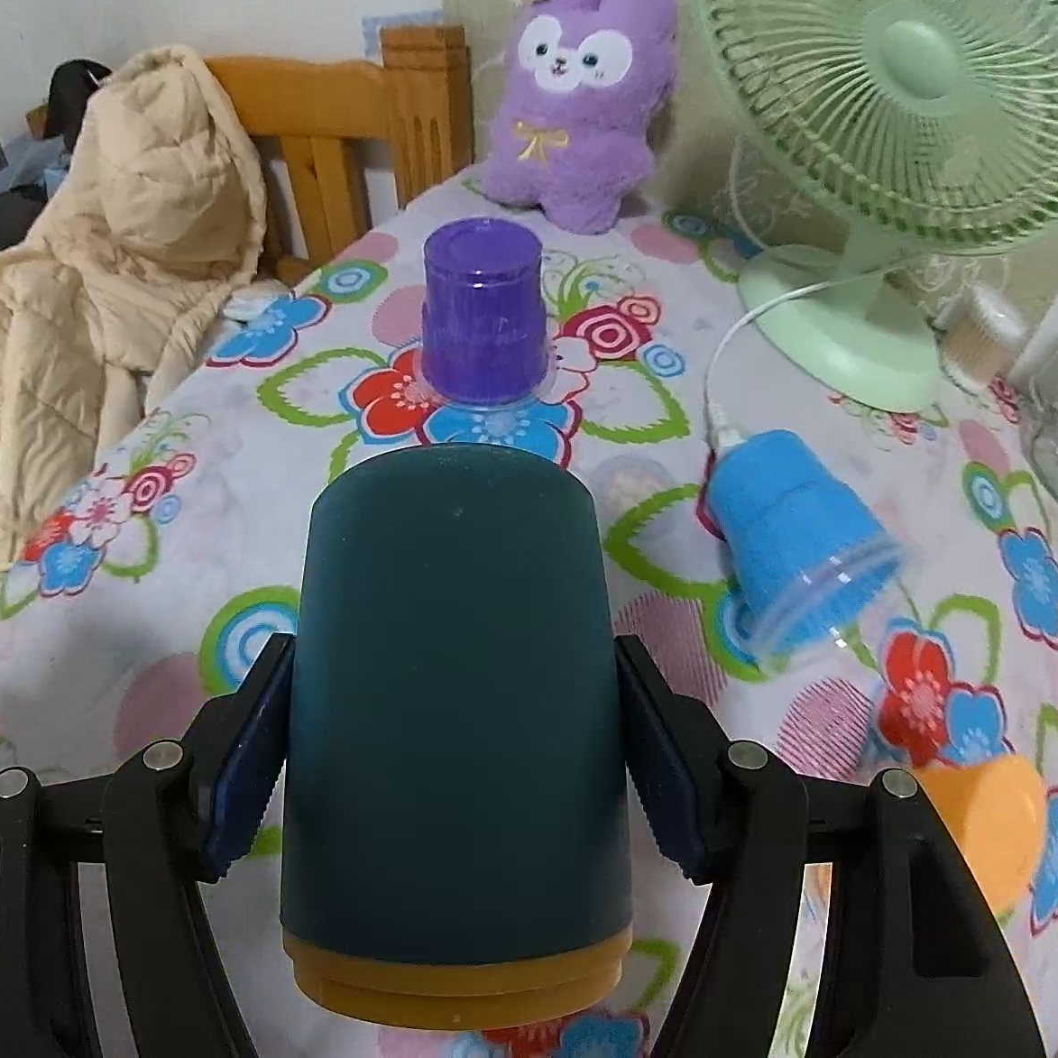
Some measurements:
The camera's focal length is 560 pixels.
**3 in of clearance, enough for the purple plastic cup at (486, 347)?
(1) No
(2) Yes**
2

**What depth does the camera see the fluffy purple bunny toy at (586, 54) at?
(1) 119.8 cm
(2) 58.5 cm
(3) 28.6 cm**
3

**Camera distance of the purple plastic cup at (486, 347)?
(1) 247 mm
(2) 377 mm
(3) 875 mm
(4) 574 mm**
1

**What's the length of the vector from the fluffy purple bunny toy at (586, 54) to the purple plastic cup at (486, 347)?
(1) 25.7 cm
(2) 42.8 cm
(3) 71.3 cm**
1

